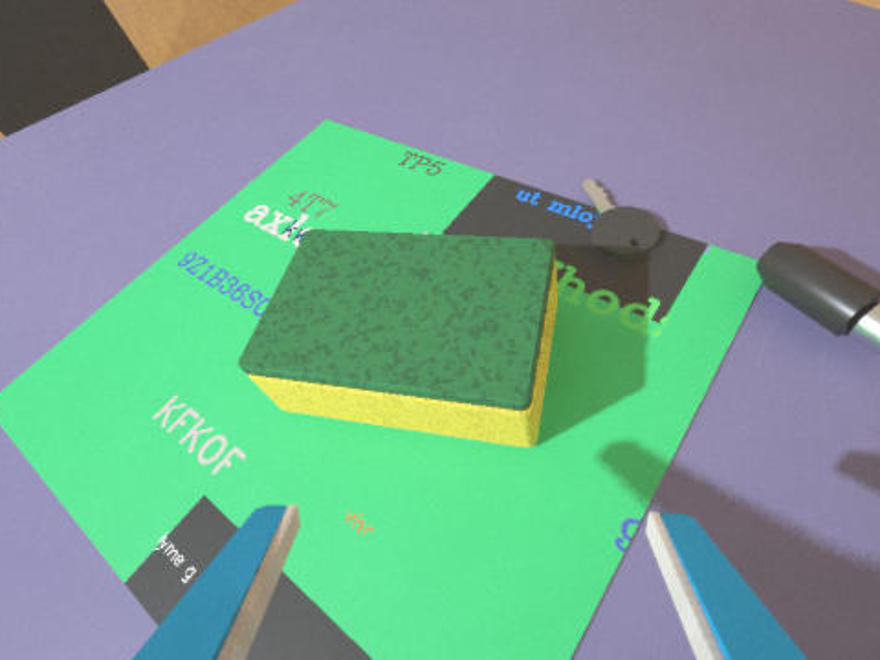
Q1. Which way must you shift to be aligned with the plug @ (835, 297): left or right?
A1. right

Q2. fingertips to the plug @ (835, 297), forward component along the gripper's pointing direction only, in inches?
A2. about 3.1 in

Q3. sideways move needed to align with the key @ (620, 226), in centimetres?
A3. right by 6.2 cm

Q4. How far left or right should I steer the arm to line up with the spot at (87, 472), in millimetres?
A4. left by 147 mm

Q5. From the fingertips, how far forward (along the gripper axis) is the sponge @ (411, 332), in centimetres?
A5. about 7.0 cm

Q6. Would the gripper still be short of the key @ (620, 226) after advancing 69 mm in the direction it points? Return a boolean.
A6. true

